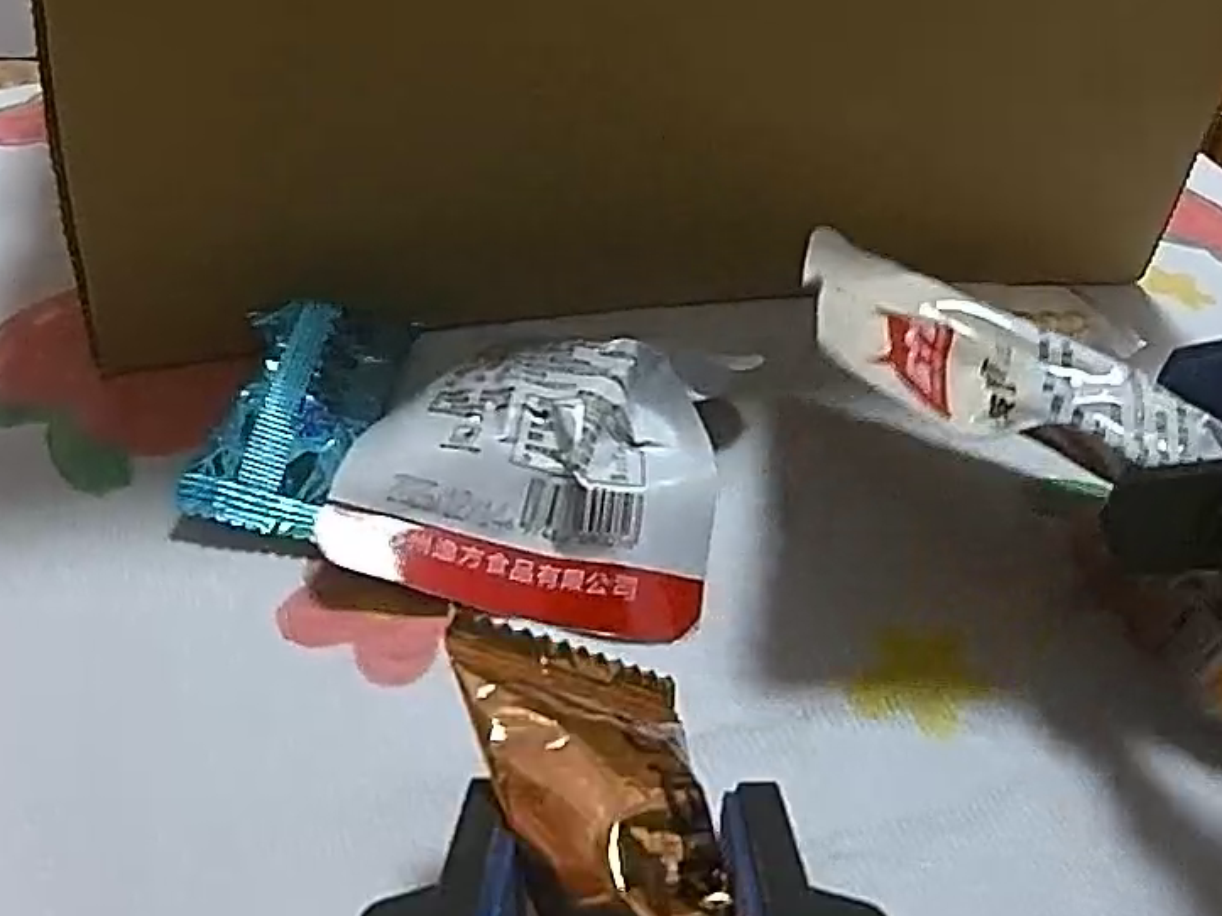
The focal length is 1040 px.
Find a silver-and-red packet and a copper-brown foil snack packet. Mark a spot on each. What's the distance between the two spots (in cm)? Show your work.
Silver-and-red packet: pixel (545, 489), depth: about 17.8 cm
Copper-brown foil snack packet: pixel (611, 857), depth: about 10.5 cm
Offset in the image plane: about 4.4 cm
Depth offset = 17.8 - 10.5 = 7.3 cm
Distance = sqrt(offset in the image plane^2 + depth offset^2) = sqrt(4.4^2 + 7.3^2) = 8.5 cm
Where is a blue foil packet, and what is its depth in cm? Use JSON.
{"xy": [281, 436], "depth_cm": 18.0}
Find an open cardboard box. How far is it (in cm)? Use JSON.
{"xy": [604, 61], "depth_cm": 19.2}
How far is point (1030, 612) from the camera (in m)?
0.191
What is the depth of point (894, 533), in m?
0.202
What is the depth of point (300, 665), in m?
0.161
